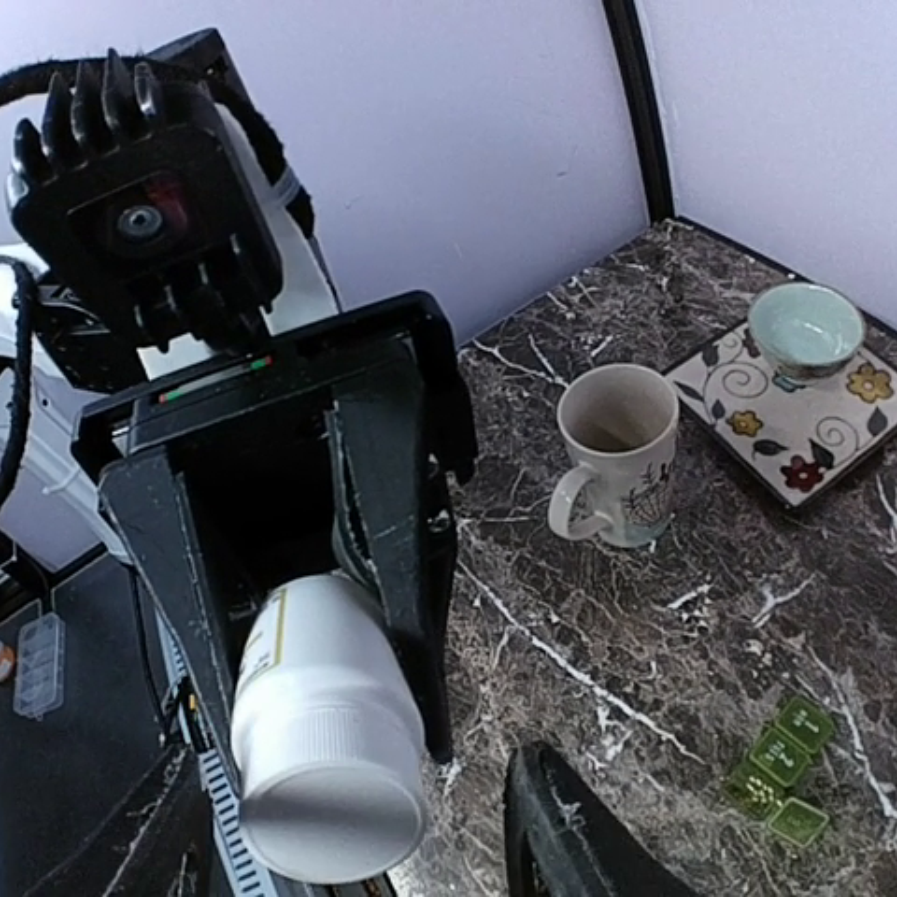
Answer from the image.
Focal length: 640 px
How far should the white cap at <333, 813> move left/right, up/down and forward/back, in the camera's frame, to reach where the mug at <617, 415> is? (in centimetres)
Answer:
Right by 21 cm, up by 8 cm, forward by 39 cm.
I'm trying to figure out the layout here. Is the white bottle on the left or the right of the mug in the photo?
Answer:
Left.
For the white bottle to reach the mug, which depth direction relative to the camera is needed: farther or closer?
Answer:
Farther.
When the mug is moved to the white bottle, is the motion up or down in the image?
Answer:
Down.
